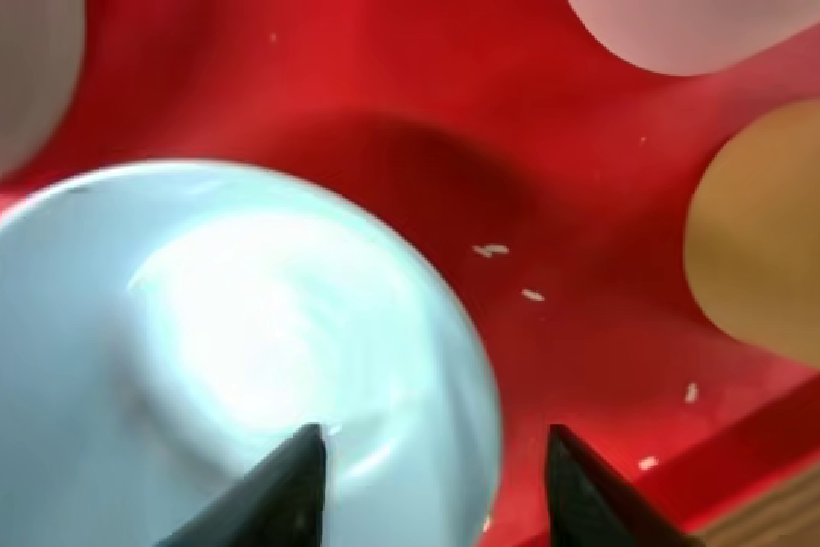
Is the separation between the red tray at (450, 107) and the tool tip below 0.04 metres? no
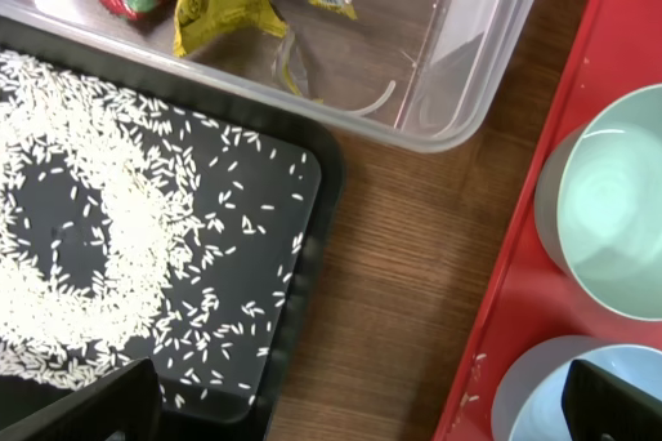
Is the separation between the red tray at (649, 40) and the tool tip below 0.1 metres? no
